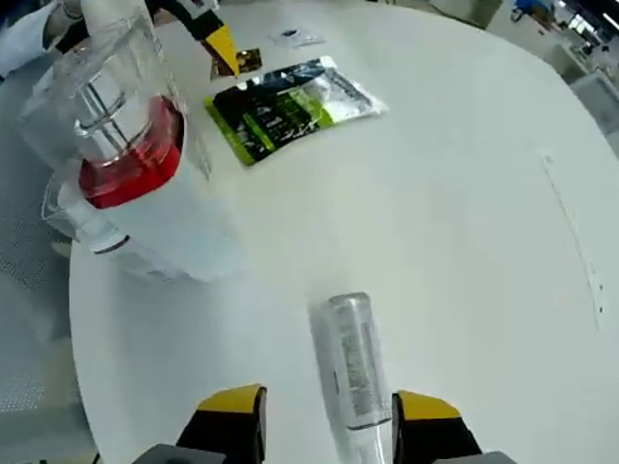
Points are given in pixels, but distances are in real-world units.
Measured point to point, point (x=272, y=421) and point (x=290, y=233) are 14 centimeters apart.
The actual distance between point (x=395, y=325) and point (x=445, y=391) is close to 7 centimeters.
In the comparison between point (x=425, y=272) and point (x=276, y=66), the closer to the camera is point (x=425, y=272).
Of the two, point (x=448, y=343) and point (x=272, y=421), the one nearest the camera is point (x=272, y=421).
